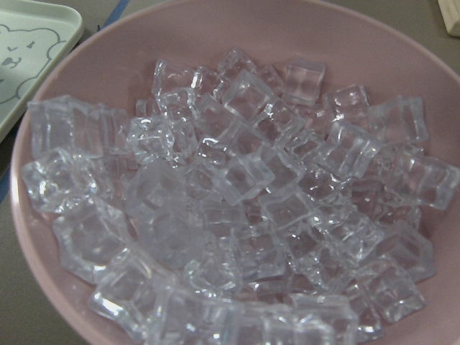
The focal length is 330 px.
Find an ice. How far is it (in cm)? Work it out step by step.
Pixel: (304, 73)
Edges: (301, 104), (306, 60)
Span in the image = √((306 − 301)² + (104 − 60)²) = 44 px
Physical span ≈ 2.7 cm
Distance = focal length × physical span ÷ span in the image = 330 × 2.7 ÷ 44 = 20.3 cm
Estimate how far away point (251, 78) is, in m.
0.207
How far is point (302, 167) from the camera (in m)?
0.190
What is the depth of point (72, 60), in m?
0.161
